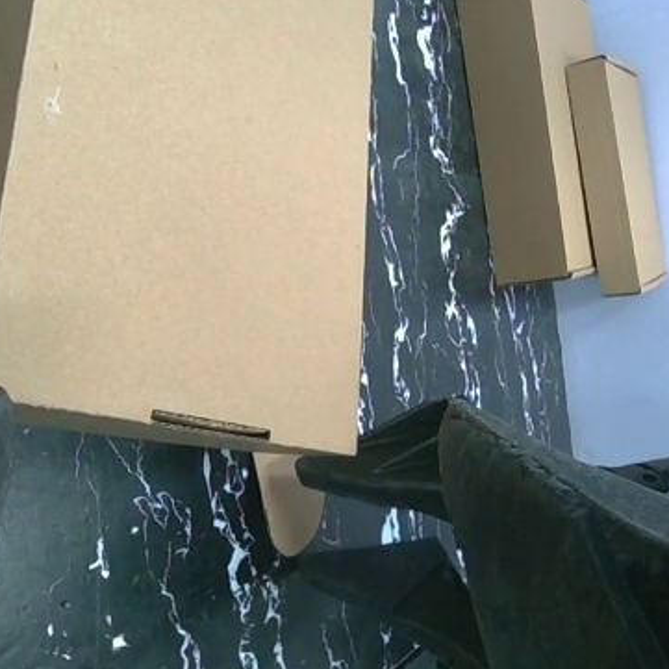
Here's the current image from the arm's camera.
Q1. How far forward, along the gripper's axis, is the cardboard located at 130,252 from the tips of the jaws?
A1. Roughly 8 cm.

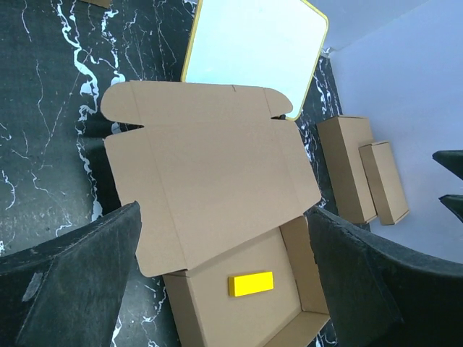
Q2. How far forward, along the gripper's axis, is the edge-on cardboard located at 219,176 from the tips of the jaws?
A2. Roughly 17 cm.

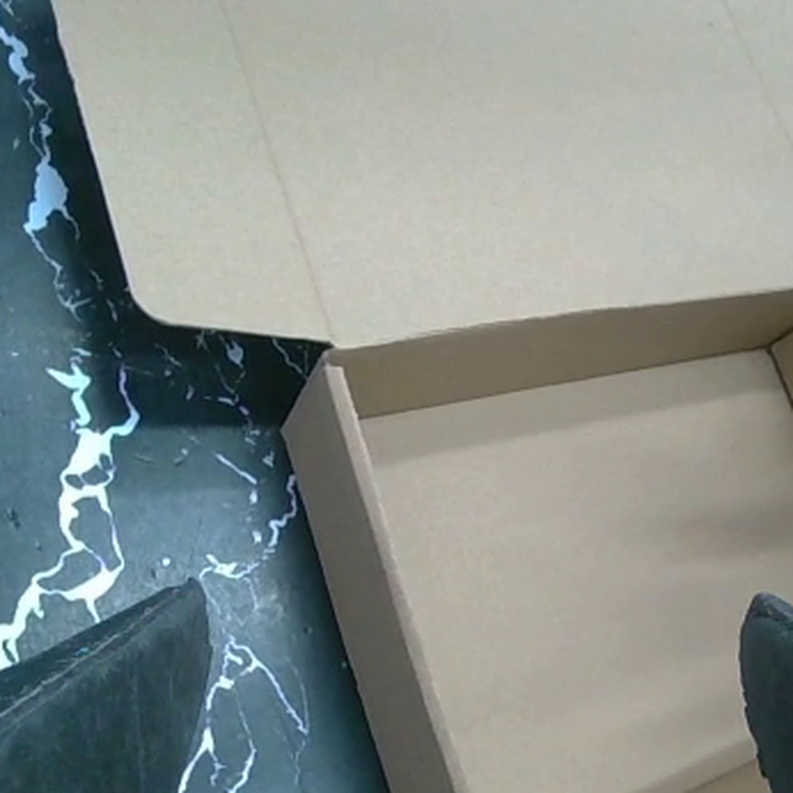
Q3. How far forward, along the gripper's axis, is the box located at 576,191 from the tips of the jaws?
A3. Roughly 23 cm.

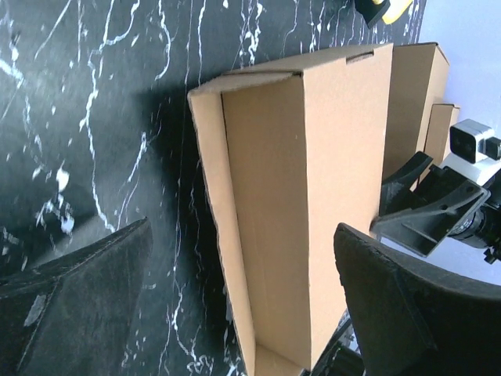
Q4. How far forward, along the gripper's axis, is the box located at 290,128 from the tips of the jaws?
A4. Roughly 6 cm.

